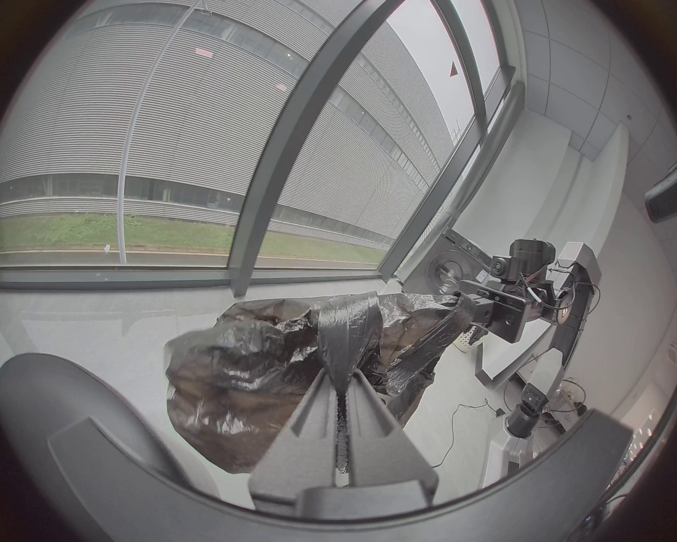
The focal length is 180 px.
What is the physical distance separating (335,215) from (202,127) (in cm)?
78.2

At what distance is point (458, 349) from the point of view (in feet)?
4.775

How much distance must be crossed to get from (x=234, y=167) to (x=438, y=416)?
1.477 meters

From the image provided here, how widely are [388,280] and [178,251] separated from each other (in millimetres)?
1704

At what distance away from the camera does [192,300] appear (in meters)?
0.646

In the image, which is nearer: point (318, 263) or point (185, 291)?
point (185, 291)

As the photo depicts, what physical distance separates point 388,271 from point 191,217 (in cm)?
161.6

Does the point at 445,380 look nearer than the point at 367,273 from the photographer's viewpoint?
Yes

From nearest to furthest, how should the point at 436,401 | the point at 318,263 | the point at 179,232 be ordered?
the point at 179,232, the point at 436,401, the point at 318,263

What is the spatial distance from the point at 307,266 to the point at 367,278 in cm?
68.7

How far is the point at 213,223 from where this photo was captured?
66.0 cm

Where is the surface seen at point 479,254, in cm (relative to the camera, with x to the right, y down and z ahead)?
(118.2, -14.8, 132.9)

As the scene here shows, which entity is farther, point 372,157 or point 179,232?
point 372,157

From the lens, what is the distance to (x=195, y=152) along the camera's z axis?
45.4 cm

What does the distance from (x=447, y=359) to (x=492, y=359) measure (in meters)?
0.443

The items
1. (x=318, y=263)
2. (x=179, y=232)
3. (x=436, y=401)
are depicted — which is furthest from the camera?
(x=318, y=263)

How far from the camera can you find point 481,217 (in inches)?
57.61

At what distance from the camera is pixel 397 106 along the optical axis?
74.3 cm

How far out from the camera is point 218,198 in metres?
0.613

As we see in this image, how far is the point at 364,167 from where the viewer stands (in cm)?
91.9

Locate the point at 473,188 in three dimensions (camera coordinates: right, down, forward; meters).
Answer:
(1.202, -0.753, 1.341)

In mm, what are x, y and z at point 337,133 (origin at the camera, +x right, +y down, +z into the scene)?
(-12, -625, 708)

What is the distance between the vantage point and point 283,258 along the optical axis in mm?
1048
